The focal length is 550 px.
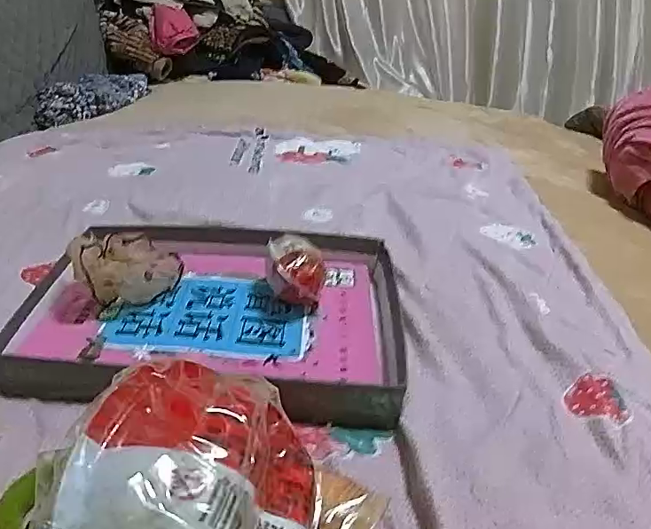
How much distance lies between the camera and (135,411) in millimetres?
93

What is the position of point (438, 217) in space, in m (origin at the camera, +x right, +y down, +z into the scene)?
(0.142, -0.062, 0.672)

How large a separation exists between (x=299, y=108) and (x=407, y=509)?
116.0 cm

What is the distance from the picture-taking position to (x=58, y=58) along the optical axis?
4.452 feet

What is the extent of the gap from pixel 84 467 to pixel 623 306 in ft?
2.016

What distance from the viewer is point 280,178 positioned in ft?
2.426

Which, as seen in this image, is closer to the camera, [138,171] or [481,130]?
[138,171]

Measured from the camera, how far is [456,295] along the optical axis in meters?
0.517

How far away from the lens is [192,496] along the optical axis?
0.263 ft

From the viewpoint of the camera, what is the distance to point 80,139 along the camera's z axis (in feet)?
3.100

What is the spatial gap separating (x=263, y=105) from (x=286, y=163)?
0.569 metres

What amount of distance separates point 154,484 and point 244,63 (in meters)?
1.993

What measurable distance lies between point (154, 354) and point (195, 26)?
1762mm

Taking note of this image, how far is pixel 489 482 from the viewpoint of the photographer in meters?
0.304

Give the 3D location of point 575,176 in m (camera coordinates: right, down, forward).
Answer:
(0.520, -0.203, 1.035)

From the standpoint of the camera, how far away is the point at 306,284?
17.69 inches

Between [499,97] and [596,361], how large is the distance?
247.0cm

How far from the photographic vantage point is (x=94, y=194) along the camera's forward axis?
2.203ft

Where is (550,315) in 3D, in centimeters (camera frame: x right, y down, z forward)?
(22.1, 3.7, 50.0)

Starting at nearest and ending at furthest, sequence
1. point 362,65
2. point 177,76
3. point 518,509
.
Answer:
point 518,509 → point 177,76 → point 362,65

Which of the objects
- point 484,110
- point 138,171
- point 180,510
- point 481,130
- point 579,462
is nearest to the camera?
point 180,510

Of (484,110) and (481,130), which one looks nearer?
(481,130)
